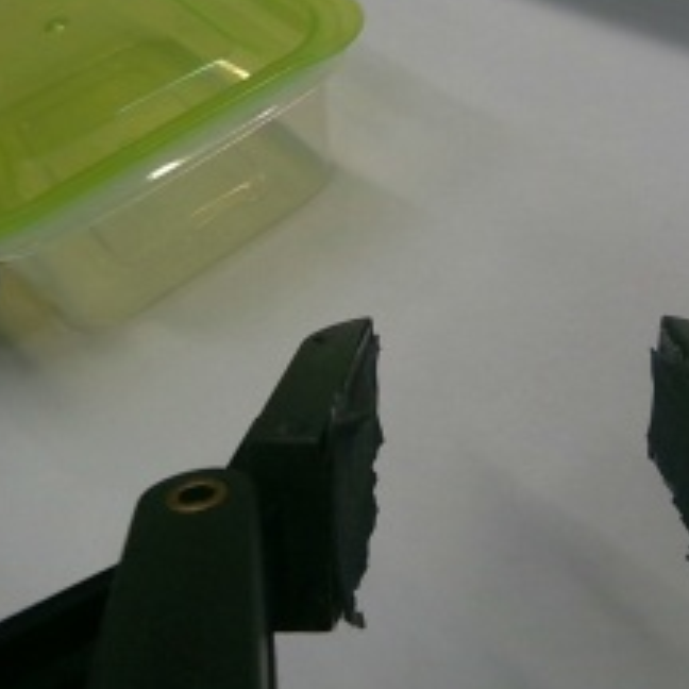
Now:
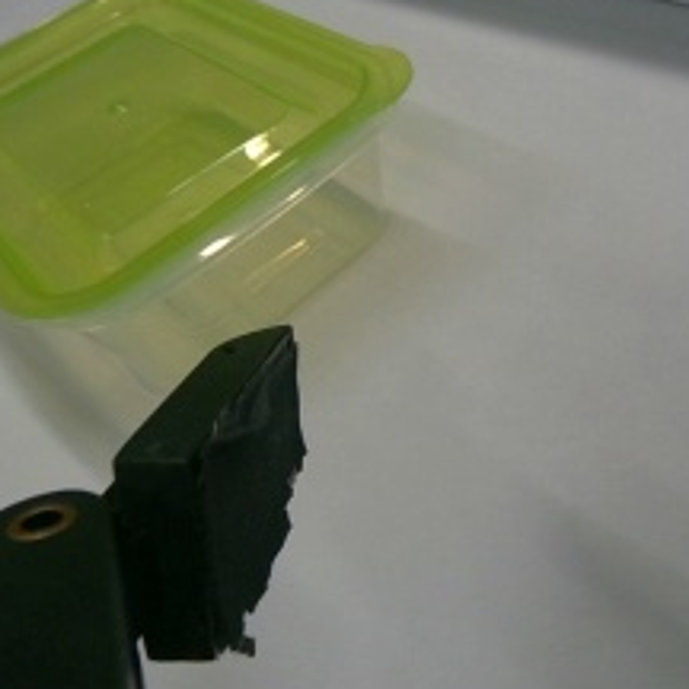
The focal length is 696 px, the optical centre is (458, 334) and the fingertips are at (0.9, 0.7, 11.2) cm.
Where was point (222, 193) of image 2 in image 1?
[157, 125]
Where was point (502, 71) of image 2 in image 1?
[464, 25]
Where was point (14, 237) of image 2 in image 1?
out of view
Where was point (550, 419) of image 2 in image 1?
[485, 383]
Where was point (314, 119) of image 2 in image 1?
[259, 59]
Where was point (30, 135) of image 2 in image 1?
out of view
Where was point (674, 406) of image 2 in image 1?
[604, 377]
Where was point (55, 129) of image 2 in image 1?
out of view
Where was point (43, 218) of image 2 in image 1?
out of view
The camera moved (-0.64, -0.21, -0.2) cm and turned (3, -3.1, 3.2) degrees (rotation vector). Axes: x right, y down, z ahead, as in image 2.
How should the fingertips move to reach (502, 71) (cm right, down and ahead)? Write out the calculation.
Match in image 1: (464, 25)
Lens distortion: small
Without the rotation = (464, 25) rotated by (-3, 3.1, -3.2) degrees = (485, 66)
Disparity in x = 485 - 502 = -17 px
Pixels from centre = 485 - 458 = 27 px
Depth = (focal length * move right - pixels from centre * move ahead) / disparity = (696 * (-0.64) - 27 * (-0.2)) / (-17) = (-445.44 - (-5.4)) / (-17) = -440.04 / (-17) = 25.9 cm
Right of the camera = (x - centre x) * depth / focal length = (502 - 458) * 25.9 / 696 = 1.6 cm
Down from the camera = (y - centre y) * depth / focal length = (71 - 334) * 25.9 / 696 = -9.8 cm
Offset = (right, down, depth) - fingertips = (1.6, -9.8, 25.9) - (0.9, 0.7, 11.2) = (0.7, -10.5, 14.7) cm
Between the fingers? no
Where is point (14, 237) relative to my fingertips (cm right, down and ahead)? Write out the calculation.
Match in image 1: out of view, so can't triangulate
Depth ≈ 17.2 cm
Right of the camera = (x - centre x) * depth / focal length = (14 - 458) * 17.2 / 696 = -11.0 cm
Down from the camera = (y - centre y) * depth / focal length = (237 - 334) * 17.2 / 696 = -2.4 cm
Offset = (right, down, depth) - fingertips = (-11.0, -2.4, 17.2) - (0.9, 0.7, 11.2) = (-11.9, -3.1, 6.0) cm
Between the fingers? no
